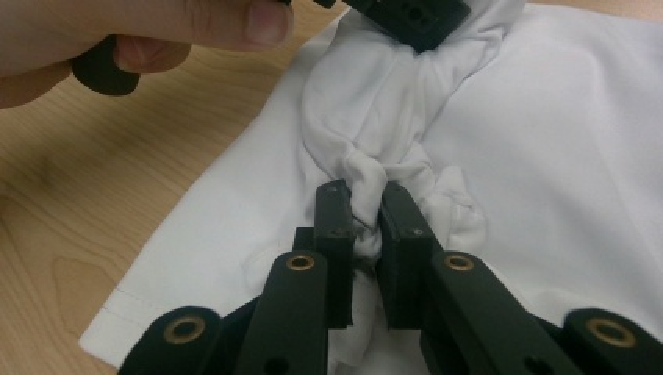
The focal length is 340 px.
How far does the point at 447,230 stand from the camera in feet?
0.309

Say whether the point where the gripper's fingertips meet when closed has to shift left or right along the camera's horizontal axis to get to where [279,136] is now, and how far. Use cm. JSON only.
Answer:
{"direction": "left", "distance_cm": 2.9}

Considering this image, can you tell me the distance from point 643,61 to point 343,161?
10.5 cm

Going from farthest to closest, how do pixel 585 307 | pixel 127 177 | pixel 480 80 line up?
pixel 127 177
pixel 480 80
pixel 585 307

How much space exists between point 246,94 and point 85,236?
0.097m

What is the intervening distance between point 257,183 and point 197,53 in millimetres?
115

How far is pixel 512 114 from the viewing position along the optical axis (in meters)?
0.109

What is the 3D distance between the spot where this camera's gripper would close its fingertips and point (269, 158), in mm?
39

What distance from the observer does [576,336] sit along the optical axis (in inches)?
2.04

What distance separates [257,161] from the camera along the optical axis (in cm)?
13.0

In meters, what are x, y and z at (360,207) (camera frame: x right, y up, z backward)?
(0.008, -0.005, -0.090)

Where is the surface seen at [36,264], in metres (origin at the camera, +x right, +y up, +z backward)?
(-0.126, -0.033, -0.144)

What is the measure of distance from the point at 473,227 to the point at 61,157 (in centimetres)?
19.8

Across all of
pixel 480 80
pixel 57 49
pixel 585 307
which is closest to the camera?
pixel 585 307

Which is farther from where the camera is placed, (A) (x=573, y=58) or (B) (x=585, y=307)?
(A) (x=573, y=58)

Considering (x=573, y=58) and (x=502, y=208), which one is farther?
(x=573, y=58)

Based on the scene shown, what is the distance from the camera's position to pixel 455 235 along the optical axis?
9.4cm

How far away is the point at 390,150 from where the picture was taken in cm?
10.7

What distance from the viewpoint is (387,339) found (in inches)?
3.61

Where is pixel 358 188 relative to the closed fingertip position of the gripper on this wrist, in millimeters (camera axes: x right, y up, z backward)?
(-1, 6, 20)

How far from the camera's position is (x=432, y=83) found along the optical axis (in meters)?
0.120

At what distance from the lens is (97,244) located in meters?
0.144

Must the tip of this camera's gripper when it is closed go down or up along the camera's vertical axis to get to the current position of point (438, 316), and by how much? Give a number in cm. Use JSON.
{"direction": "down", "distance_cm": 1.9}

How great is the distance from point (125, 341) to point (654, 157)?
160 millimetres

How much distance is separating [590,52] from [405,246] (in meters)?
0.109

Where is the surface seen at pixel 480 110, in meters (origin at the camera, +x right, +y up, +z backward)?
(0.050, 0.026, -0.114)

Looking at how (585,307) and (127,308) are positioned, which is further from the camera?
(127,308)
